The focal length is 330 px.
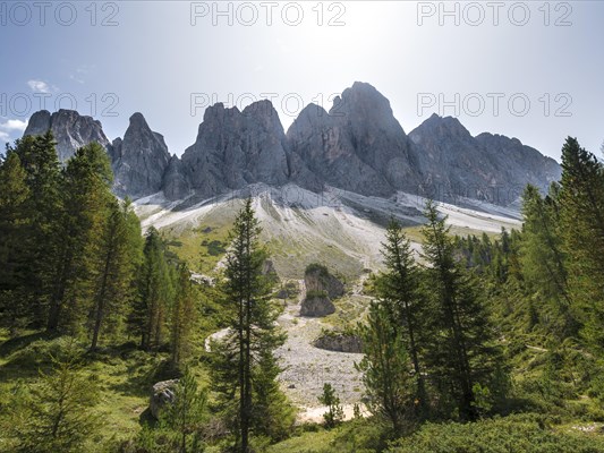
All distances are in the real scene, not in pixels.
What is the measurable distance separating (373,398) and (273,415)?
658 cm

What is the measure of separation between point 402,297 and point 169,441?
14519mm

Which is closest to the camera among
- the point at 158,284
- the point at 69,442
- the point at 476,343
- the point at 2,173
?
the point at 69,442

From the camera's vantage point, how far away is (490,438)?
11.5 meters

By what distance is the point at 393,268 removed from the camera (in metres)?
21.4

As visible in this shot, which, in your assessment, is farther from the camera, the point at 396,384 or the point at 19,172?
the point at 19,172

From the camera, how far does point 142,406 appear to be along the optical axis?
20957 millimetres

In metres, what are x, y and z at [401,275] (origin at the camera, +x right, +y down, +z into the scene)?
(6.35, 3.16, 20.93)

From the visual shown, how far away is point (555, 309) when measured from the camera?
98.0 feet

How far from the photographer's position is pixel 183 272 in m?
33.0

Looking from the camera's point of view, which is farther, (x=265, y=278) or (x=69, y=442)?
(x=265, y=278)

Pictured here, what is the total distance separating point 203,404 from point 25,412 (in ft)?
21.4

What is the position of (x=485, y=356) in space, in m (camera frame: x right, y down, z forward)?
(10.61, 7.51, 18.98)

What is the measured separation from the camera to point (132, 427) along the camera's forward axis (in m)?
17.2

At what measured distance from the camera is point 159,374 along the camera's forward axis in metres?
26.8

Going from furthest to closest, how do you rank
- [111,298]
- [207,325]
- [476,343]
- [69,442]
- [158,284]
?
[207,325] → [158,284] → [111,298] → [476,343] → [69,442]

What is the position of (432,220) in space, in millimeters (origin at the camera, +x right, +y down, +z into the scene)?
(8312, -382, 20953)

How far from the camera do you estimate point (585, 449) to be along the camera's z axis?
1004 centimetres

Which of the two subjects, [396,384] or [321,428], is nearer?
[396,384]

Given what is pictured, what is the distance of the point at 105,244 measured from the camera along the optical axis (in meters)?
28.9

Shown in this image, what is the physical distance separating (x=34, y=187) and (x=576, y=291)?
4743 cm

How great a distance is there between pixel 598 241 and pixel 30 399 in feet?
83.2

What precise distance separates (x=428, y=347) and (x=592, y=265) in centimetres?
945
